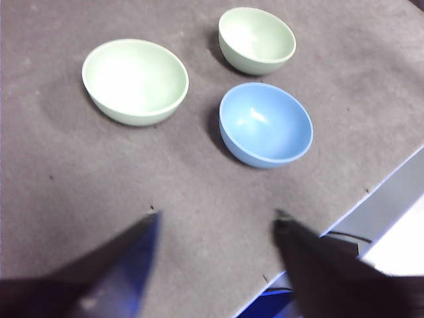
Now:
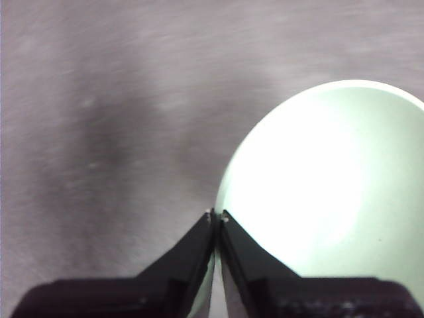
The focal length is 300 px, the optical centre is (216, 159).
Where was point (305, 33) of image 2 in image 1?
[171, 12]
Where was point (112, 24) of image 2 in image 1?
[38, 21]
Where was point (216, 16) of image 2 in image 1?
[109, 10]
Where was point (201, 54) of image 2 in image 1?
[101, 30]
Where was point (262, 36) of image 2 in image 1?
[142, 17]
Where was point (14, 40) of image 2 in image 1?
out of view
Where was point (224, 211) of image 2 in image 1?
moved
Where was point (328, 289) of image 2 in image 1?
on the gripper
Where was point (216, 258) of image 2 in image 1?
on the gripper
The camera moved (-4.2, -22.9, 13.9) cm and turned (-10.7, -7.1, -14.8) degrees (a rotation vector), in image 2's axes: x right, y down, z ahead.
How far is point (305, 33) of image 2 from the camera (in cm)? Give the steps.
In image 1: (171, 12)
Lens distortion: small
With the camera's turn undone = (171, 12) rotated by (10.7, 7.1, 14.8) degrees = (256, -67)
Parallax in y = -67 − 33 = -100 px
Pixels from centre = -67 − 159 = -226 px
Depth = (focal length × move down − pixels from centre × move ahead) ÷ parallax = (300 × (-22.9) − (-226) × 13.9) ÷ (-100) = (-6870 − (-3141.4)) ÷ (-100) = -3728.6 ÷ (-100) = 37.3 cm
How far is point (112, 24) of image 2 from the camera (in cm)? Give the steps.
In image 1: (38, 21)
Lens distortion: small
With the camera's turn undone = (38, 21) rotated by (10.7, 7.1, 14.8) degrees = (116, -84)
Parallax in y = -84 − 24 = -108 px
Pixels from centre = -84 − 159 = -243 px
Depth = (focal length × move down − pixels from centre × move ahead) ÷ parallax = (300 × (-22.9) − (-243) × 13.9) ÷ (-108) = (-6870 − (-3377.7)) ÷ (-108) = -3492.3 ÷ (-108) = 32.3 cm
